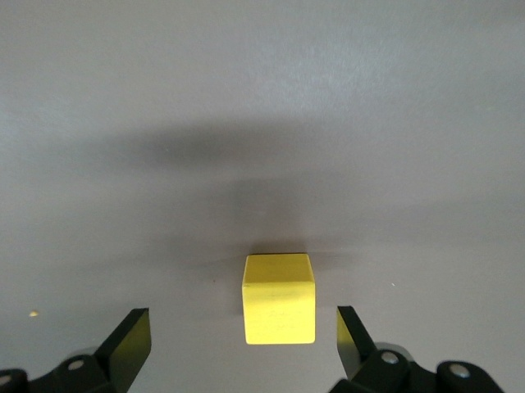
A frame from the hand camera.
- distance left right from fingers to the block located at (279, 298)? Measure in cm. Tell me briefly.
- Roughly 2 cm to the right.
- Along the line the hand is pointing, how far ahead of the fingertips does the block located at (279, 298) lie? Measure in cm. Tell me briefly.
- 5 cm along the approach axis.
